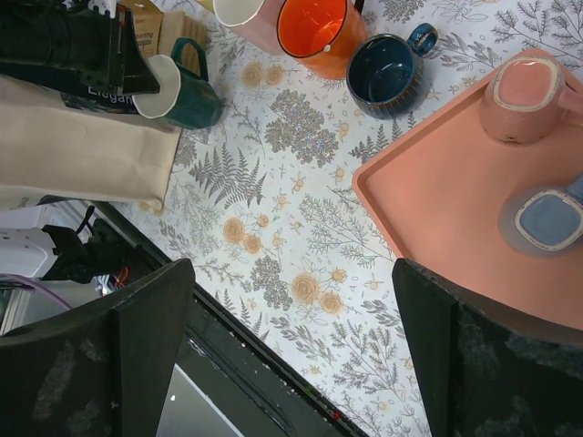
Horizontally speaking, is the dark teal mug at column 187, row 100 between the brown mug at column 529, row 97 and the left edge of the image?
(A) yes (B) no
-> A
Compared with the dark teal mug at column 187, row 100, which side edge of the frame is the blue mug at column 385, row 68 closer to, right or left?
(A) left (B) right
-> B
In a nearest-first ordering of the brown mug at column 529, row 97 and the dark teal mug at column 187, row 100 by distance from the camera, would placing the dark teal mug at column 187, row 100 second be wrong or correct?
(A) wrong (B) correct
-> B
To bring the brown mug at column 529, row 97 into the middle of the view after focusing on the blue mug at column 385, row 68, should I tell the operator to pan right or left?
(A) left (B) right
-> B
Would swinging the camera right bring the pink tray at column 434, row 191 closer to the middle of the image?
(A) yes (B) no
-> A
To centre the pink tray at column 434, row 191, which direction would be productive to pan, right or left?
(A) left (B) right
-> B
